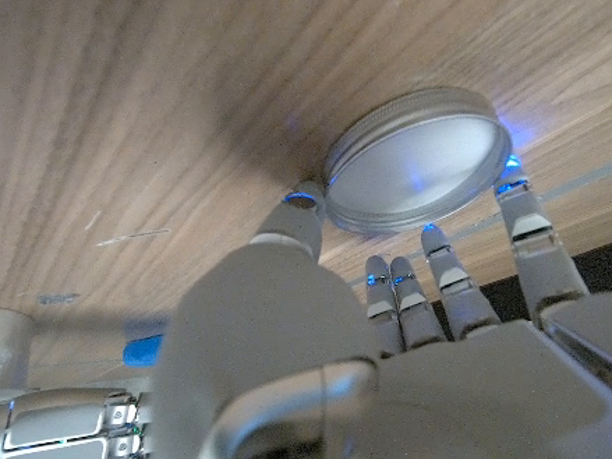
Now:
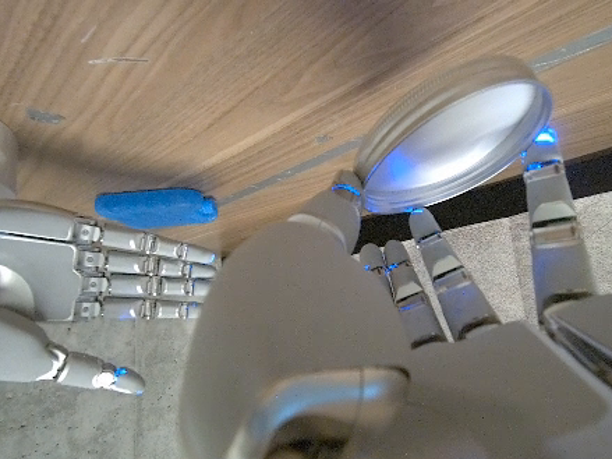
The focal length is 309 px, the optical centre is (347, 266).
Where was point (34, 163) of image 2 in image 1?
[52, 335]
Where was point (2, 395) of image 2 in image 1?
out of view
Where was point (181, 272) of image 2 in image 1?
hidden
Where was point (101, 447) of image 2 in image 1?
out of view
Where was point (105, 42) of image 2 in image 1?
[114, 224]
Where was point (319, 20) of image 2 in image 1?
hidden
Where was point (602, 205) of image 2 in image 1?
out of view
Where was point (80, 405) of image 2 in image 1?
out of view
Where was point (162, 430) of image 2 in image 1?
out of view
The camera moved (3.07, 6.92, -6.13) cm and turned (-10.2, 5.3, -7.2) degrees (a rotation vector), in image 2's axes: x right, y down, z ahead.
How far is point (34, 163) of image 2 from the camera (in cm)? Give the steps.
Same point in image 1: (52, 335)
Lens distortion: small, but non-square pixels can throw off triangulation
Depth by eye ≈ 31.7 cm
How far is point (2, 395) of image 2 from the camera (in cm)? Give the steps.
Same point in image 1: out of view, so can't triangulate
Depth by eye ≈ 54.6 cm
